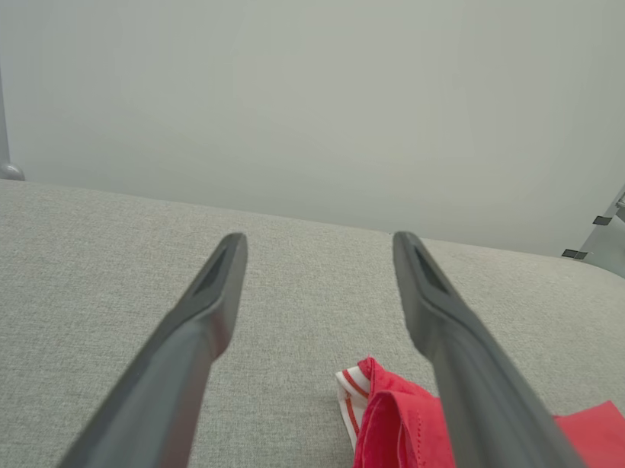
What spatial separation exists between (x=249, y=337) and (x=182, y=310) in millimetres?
216

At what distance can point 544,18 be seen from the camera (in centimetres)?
58.1

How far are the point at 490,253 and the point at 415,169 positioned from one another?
22.6 centimetres

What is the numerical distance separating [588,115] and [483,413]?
2.692 ft

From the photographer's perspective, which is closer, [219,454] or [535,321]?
[219,454]

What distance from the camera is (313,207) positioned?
733 mm

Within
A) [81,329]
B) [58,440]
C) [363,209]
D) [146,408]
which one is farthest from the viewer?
[363,209]

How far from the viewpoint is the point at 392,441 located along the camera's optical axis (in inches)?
7.39

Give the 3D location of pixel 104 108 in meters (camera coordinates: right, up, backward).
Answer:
(-0.350, 0.213, -0.609)

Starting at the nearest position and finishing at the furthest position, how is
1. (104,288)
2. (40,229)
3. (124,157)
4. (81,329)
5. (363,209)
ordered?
(81,329) → (104,288) → (40,229) → (124,157) → (363,209)

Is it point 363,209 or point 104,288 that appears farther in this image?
point 363,209

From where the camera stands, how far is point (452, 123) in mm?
666

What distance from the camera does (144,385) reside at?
0.064 m

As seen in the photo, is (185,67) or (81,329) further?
(185,67)

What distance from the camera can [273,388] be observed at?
25.3 centimetres

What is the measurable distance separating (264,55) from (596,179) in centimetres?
70.2

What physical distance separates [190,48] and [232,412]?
54.4 centimetres

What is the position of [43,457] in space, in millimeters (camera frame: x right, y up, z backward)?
(-139, -116, -187)

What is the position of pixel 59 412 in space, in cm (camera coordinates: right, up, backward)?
(-14.2, -10.1, -20.6)

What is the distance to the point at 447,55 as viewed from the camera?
603 millimetres

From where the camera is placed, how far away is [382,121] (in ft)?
2.147

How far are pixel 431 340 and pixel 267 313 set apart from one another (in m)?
0.242

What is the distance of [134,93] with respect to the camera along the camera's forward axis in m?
0.600
